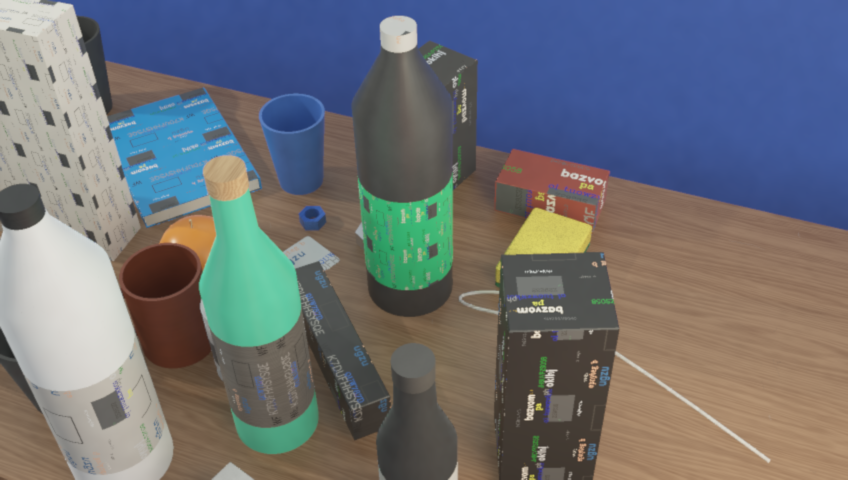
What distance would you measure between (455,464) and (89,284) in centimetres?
29.6

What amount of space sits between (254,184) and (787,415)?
616 mm

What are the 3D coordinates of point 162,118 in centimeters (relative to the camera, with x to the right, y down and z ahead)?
(-31.9, -14.8, 121.6)

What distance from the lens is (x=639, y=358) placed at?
95.7 cm

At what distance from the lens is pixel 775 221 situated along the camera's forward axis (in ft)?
3.57

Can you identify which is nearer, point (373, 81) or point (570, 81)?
point (373, 81)

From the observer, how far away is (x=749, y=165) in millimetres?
1296

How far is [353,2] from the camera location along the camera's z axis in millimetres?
1360

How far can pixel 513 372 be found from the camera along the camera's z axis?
74.6 centimetres

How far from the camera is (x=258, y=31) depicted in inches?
57.48

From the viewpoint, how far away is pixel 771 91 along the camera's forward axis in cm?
121.3

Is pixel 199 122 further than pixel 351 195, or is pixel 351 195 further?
pixel 199 122

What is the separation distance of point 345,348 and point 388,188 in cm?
15.4

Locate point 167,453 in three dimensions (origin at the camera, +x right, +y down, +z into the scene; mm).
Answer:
(-226, 188, 875)

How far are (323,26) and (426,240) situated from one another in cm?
58.3

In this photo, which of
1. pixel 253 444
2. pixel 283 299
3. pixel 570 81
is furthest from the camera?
pixel 570 81

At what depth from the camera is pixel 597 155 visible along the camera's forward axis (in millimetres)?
1379
